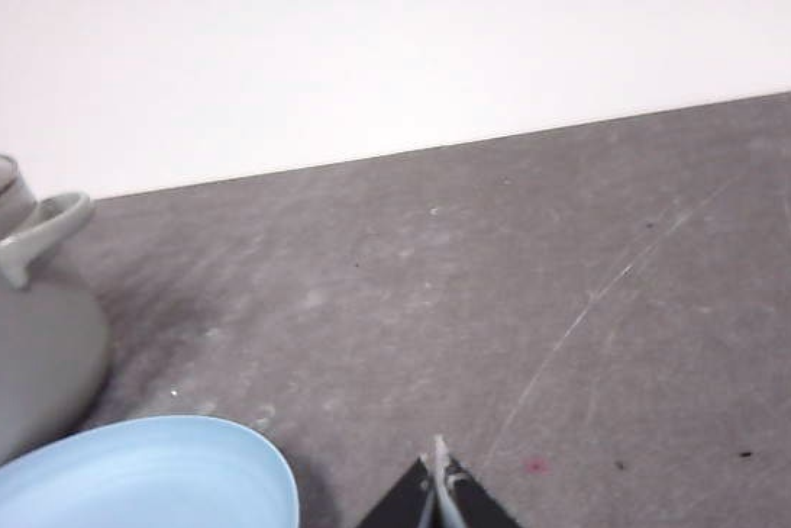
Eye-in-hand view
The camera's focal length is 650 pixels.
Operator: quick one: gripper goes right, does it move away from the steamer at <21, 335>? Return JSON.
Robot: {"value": true}
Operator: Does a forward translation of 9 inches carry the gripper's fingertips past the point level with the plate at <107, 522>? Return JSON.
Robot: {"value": true}
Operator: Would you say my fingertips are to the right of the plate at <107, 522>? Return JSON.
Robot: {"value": true}
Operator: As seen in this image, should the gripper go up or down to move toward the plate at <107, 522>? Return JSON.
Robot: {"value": "down"}
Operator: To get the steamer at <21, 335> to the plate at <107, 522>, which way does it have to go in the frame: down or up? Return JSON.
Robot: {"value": "down"}
